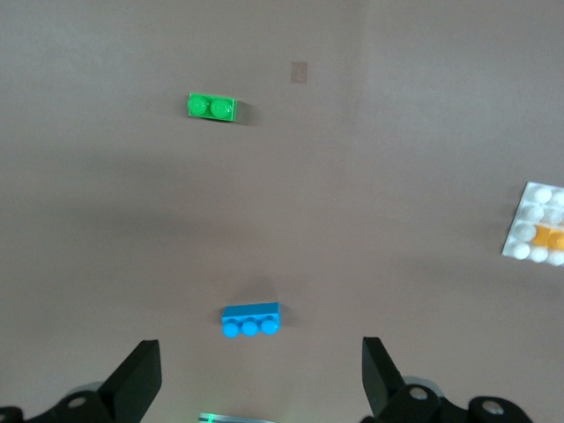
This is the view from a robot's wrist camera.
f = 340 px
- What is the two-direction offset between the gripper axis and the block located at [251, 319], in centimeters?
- Left 4.5cm, down 14.3cm.
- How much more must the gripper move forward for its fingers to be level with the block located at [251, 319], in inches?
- 15.2in.
